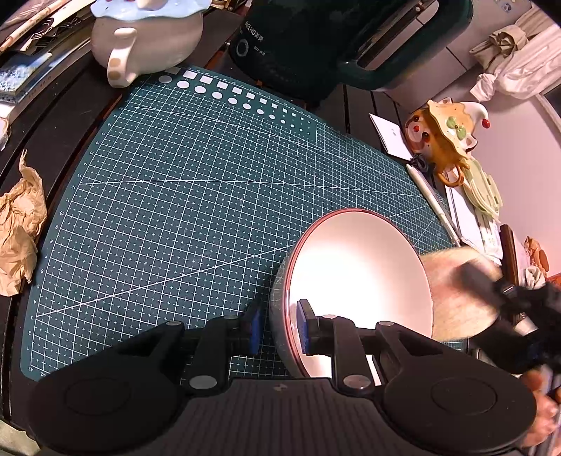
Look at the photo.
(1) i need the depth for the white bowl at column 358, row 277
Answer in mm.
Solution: approximately 179 millimetres
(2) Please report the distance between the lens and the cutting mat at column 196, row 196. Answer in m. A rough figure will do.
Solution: approximately 0.18 metres
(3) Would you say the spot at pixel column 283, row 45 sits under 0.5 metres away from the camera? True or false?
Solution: true
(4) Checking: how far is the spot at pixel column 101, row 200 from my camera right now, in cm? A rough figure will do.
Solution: approximately 14 centimetres
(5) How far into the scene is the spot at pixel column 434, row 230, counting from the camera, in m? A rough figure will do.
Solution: approximately 0.31 metres
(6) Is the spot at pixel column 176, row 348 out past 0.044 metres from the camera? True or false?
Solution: true
